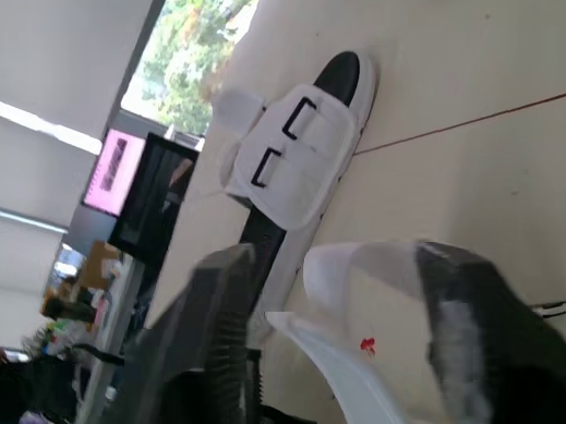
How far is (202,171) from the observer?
741 millimetres

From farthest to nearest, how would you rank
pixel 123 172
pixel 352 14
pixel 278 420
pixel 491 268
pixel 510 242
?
pixel 123 172 → pixel 352 14 → pixel 278 420 → pixel 510 242 → pixel 491 268

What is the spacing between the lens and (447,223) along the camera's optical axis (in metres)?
0.226

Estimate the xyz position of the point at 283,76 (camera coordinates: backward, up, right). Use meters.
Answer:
(-0.533, 0.166, 0.001)

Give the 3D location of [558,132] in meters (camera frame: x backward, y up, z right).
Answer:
(-0.188, 0.036, 0.125)

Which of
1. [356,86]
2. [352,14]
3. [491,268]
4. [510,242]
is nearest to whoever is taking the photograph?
[491,268]

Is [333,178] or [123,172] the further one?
[123,172]

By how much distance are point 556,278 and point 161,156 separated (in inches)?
52.68

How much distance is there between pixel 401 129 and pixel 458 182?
75 millimetres

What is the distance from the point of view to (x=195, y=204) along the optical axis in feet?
2.316

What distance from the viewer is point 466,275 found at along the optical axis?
7.9 centimetres

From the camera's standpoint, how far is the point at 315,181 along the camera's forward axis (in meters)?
0.335

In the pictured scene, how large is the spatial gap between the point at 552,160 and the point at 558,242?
1.54 inches

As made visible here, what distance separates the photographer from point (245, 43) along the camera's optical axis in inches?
30.64

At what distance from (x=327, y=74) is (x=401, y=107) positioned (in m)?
0.091

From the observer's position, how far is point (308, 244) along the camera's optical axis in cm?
34.5

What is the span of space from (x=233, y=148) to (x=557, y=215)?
29.0 cm

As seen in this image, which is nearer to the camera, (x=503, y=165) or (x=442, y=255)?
(x=442, y=255)

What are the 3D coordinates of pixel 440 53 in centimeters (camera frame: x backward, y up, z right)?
(-28.3, 10.5, 10.5)

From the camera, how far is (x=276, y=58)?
1.908 feet

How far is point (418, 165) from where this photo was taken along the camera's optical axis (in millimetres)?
265

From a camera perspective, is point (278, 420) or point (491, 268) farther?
point (278, 420)

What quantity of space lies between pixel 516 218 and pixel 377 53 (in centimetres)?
21.1
